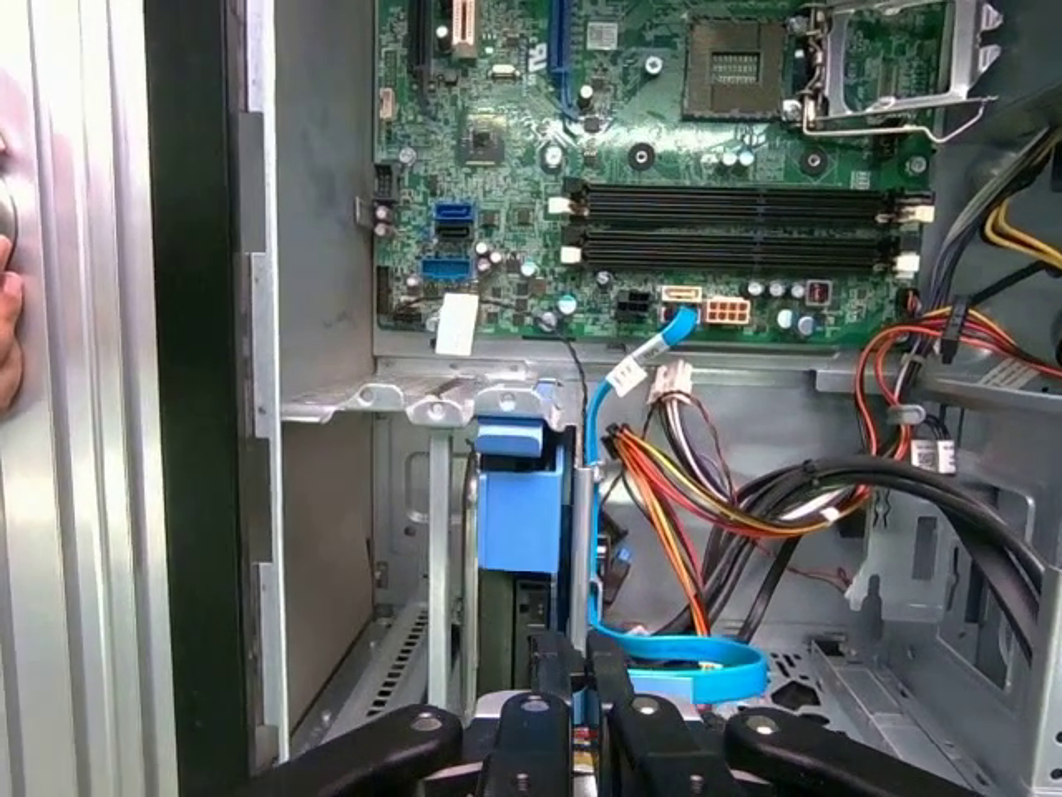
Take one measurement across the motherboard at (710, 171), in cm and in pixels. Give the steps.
Physical size ≈ 24.1 cm
Edges: (376, 167), (928, 175)
Size in pixels = √((928 - 376)² + (175 - 167)²) = 552 px
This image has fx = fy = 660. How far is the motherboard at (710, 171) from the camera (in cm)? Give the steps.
Distance from the camera = focal length × physical size / size in pixels = 660 × 24.1 / 552 = 28.8 cm
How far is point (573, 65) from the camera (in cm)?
28.6
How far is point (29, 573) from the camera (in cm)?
35.2
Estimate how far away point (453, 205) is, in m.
0.289
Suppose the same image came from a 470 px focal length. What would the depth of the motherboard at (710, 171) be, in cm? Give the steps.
Distance from the camera = focal length × physical size / size in pixels = 470 × 24.1 / 552 = 20.5 cm
